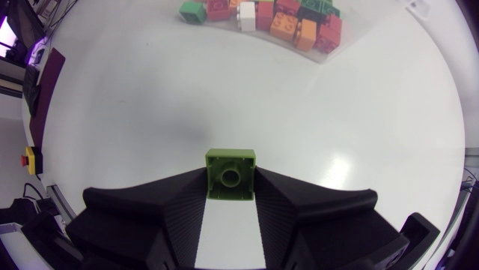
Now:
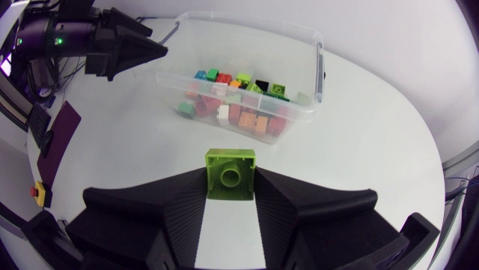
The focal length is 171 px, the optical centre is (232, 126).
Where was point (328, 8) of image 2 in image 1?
out of view
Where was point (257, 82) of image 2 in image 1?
out of view
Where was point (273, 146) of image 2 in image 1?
[322, 66]
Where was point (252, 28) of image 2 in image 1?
out of view
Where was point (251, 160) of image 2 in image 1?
on the gripper
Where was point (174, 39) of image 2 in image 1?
out of view
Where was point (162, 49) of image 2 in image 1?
out of view
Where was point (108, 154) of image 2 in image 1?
[90, 89]
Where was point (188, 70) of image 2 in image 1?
out of view
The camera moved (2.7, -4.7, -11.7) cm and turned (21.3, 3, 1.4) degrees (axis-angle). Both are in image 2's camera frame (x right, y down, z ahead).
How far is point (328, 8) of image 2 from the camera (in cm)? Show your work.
In image 1: out of view, so can't triangulate
Depth ≈ 34.5 cm
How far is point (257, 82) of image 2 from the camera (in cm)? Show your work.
In image 1: out of view, so can't triangulate
Depth ≈ 38.5 cm
